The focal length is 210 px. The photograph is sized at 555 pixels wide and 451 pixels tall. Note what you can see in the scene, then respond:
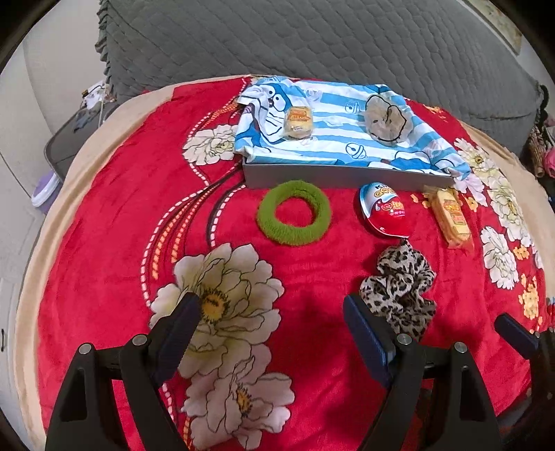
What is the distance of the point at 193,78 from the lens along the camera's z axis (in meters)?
0.475

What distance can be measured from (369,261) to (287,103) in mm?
314

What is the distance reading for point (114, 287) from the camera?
164 millimetres

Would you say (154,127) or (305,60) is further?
(305,60)

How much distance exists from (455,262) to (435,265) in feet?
0.128

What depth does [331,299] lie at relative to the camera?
0.182m

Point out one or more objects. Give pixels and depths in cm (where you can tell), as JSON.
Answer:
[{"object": "fuzzy green ring-shaped hair tie", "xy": [294, 212]}, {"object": "red floral plush blanket", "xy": [305, 305], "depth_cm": 18.0}]

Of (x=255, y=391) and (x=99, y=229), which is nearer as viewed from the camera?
(x=255, y=391)

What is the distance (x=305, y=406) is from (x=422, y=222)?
0.242 m

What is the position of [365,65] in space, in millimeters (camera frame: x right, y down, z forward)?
(278, -525, 452)

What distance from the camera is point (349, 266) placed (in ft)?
0.648

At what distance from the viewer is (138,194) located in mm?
225

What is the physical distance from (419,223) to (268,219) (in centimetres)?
18.6

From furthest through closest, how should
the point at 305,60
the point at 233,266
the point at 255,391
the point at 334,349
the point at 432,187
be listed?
the point at 305,60 > the point at 432,187 > the point at 233,266 > the point at 334,349 > the point at 255,391

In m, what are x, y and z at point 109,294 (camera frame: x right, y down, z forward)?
(-0.162, 0.055, 0.160)

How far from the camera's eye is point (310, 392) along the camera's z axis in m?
0.135

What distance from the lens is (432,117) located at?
0.373m

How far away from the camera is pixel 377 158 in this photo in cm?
28.2
